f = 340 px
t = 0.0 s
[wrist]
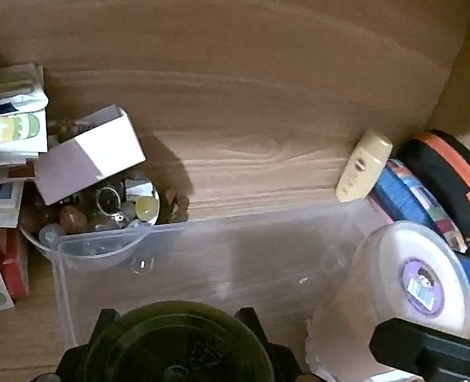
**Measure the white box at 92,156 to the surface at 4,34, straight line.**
4.4 in

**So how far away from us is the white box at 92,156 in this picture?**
7.6 in

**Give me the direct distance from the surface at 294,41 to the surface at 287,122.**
3.4 in

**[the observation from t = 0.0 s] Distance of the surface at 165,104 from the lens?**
10.7 in

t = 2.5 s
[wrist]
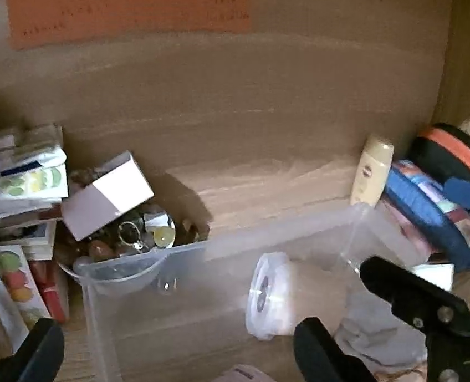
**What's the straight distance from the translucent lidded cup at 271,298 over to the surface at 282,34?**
9.3 in

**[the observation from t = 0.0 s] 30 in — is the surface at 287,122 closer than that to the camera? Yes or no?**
yes

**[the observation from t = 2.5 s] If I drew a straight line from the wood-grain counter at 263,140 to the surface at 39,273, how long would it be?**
9.9 in

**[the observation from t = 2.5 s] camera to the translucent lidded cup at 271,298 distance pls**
8.8 in

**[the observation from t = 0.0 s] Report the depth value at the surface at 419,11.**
12.3 in

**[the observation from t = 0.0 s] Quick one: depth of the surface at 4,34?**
6.9 in

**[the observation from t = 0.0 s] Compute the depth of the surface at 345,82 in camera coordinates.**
13.4 in

